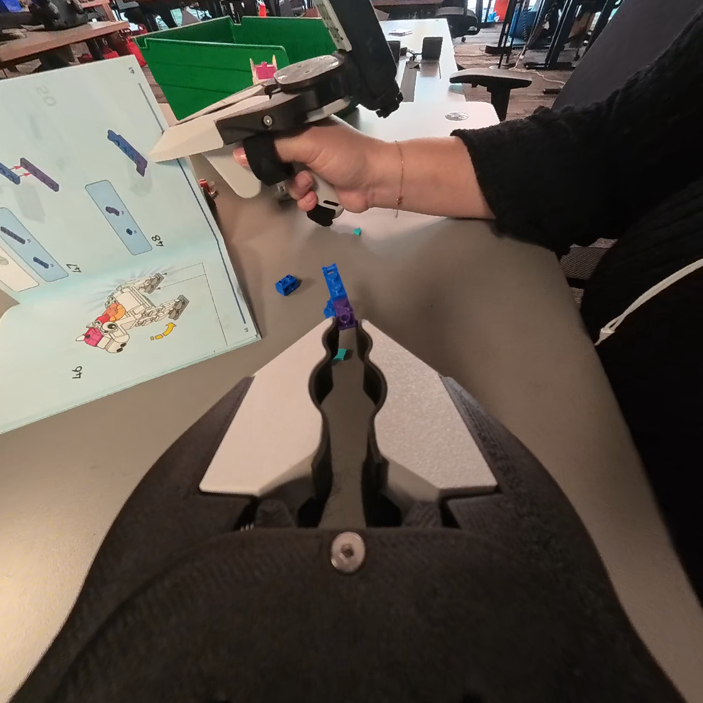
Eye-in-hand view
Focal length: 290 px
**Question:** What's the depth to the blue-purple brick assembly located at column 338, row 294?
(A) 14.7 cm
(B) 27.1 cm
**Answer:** (A) 14.7 cm

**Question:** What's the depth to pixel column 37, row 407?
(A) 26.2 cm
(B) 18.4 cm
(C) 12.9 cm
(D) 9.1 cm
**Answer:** (B) 18.4 cm

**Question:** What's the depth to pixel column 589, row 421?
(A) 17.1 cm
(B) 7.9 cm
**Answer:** (A) 17.1 cm

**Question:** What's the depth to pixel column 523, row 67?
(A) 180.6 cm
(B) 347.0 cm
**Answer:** (B) 347.0 cm

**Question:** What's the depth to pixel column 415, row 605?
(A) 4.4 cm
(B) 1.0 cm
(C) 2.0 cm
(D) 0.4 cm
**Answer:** (A) 4.4 cm

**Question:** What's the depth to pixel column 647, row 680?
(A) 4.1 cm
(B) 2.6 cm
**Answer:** (A) 4.1 cm

